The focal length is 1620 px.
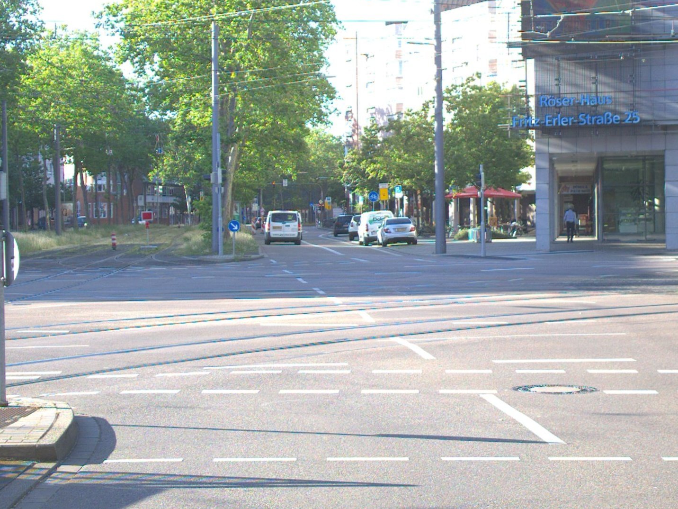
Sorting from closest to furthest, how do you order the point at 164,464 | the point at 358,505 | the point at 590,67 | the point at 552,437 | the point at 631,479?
the point at 358,505 → the point at 631,479 → the point at 164,464 → the point at 552,437 → the point at 590,67

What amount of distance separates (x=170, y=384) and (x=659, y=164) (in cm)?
5514

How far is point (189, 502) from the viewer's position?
8.83m

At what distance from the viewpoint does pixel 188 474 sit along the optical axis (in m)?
9.74

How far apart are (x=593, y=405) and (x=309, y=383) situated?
2.95 m

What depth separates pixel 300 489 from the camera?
9.22m

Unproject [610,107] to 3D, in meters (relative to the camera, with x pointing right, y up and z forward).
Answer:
(10.66, 5.71, 63.49)

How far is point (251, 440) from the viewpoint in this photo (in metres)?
11.3

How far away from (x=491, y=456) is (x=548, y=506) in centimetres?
183

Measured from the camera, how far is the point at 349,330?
2224cm

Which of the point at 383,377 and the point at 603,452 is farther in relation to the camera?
the point at 383,377

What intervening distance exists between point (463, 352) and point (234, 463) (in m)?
8.27

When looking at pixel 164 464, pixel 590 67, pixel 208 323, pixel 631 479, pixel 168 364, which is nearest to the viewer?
pixel 631 479

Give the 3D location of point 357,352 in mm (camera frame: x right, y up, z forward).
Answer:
(212, -1113, 18518)

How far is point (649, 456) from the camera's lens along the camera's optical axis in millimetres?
10581

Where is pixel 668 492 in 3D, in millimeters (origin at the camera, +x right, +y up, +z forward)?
(1854, -1330, 9116)

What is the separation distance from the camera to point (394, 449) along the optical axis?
35.7 ft

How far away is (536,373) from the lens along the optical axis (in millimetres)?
15906

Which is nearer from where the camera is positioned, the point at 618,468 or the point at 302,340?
the point at 618,468

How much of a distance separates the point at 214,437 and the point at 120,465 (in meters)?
1.39

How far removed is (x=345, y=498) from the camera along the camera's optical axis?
8.99 meters

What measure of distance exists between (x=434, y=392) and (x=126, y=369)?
4067 millimetres

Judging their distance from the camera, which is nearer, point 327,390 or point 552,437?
point 552,437
